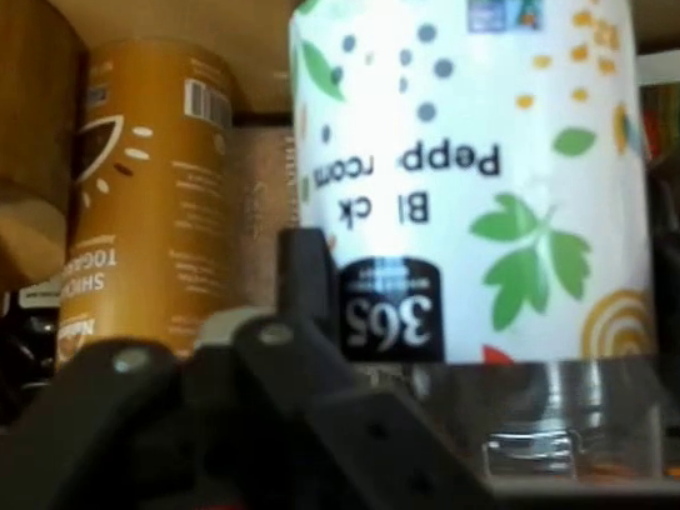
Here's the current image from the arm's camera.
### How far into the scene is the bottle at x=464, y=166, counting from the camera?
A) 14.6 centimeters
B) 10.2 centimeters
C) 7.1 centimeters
A

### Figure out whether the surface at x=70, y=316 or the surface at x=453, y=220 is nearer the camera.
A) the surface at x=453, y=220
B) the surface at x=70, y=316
A

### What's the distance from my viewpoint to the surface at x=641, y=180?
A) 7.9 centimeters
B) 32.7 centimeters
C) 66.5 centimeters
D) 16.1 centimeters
D

